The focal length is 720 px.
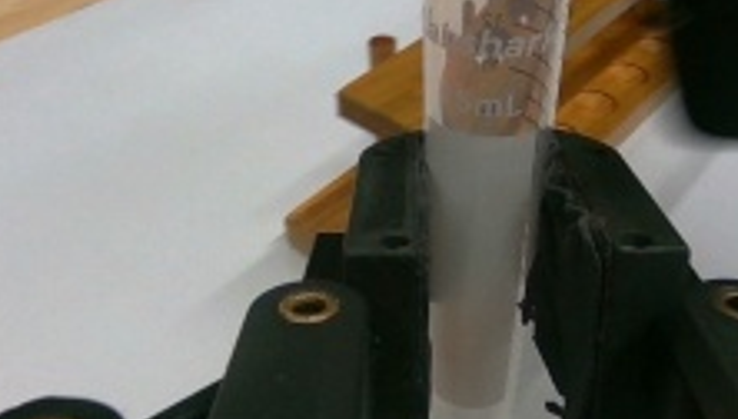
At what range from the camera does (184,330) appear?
24.9 centimetres

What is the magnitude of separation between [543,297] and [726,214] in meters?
0.227

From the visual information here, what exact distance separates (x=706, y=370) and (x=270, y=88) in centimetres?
30.4

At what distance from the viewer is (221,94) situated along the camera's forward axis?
1.131 feet

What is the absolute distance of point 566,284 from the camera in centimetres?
8.0

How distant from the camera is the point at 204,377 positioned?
0.776 feet

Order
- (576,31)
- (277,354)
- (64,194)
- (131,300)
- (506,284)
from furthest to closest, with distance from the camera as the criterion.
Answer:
(64,194) → (131,300) → (576,31) → (506,284) → (277,354)

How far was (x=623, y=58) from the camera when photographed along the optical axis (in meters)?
0.331

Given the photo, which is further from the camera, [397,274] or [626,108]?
[626,108]

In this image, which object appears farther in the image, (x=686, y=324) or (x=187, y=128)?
(x=187, y=128)

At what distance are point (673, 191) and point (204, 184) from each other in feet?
0.634

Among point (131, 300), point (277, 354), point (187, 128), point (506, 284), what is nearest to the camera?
point (277, 354)

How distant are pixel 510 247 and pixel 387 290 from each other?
0.019m

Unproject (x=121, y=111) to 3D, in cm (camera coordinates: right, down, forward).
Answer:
(-11.3, -4.5, 33.6)

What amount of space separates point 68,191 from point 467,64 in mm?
266

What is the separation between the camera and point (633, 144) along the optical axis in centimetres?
31.1

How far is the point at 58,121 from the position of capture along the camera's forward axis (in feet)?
1.094

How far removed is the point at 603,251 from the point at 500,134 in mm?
16

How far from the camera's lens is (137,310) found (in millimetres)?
256

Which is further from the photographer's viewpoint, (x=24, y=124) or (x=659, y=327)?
(x=24, y=124)

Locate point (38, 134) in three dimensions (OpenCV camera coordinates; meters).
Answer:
(-0.146, -0.034, 0.326)

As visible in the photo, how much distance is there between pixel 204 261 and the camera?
0.271m

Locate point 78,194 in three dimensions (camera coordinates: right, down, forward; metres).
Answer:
(-0.117, -0.006, 0.299)
